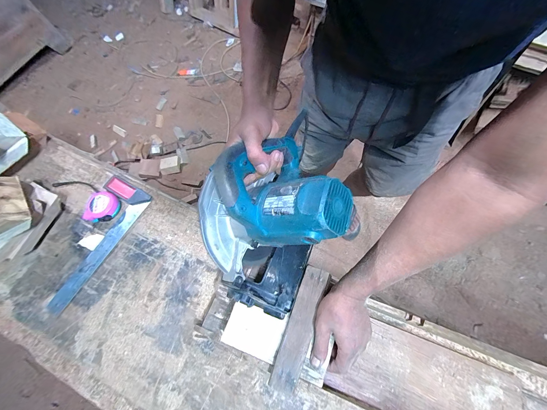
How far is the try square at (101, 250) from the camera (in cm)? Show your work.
Edges: (142, 190), (47, 309)
Actual span ≈ 34.7 cm
Span in the image = √((142 − 47)² + (309 − 190)²) = 152 px
Focal length ≈ 240 px
Depth = focal length × actual span / span in the image = 240 × 34.7 / 152 = 54.8 cm
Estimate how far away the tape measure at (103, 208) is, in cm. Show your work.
Edges: (85, 206), (120, 206)
Actual span ≈ 8.1 cm
Span in the image = 120 − 85 = 35 px
Depth = focal length × actual span / span in the image = 240 × 8.1 / 35 = 55.5 cm
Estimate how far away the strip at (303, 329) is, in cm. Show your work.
Edges: (320, 269), (280, 391)
Actual span ≈ 21.2 cm
Span in the image = √((320 − 280)² + (391 − 269)²) = 128 px
Depth = focal length × actual span / span in the image = 240 × 21.2 / 128 = 39.8 cm
